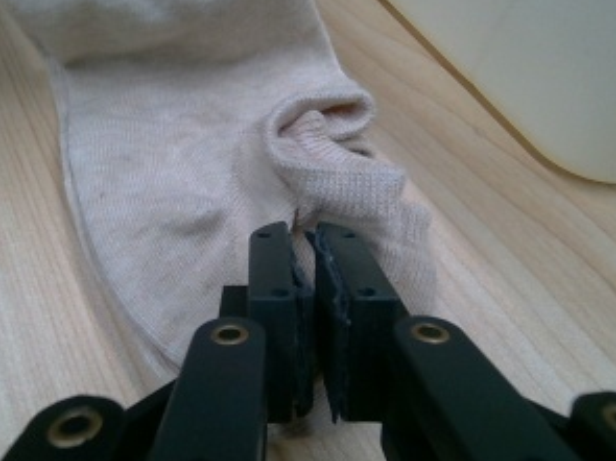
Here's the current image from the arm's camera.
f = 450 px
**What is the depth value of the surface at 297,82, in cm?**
~14.3cm.

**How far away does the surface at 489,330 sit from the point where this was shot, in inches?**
~4.7in.

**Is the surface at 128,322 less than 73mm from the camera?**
Nope.

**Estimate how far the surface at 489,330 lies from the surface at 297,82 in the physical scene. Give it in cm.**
~9.0cm.

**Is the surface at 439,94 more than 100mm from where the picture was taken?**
Yep.

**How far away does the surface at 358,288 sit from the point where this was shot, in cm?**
~7.3cm.

